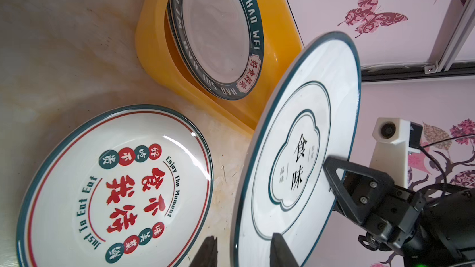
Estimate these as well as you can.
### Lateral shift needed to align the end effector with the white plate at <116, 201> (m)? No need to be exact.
Left: 0.13 m.

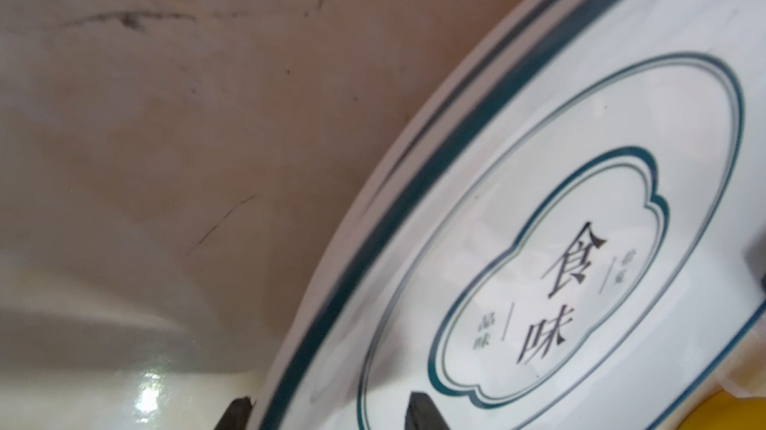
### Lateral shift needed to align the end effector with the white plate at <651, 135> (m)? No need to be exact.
Right: 0.08 m.

